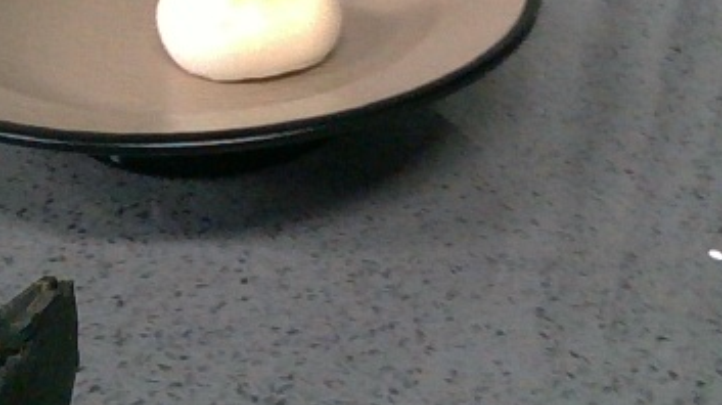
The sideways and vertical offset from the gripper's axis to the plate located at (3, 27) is 12 centimetres to the left and 4 centimetres down.
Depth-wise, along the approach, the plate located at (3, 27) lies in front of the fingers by 18 centimetres.
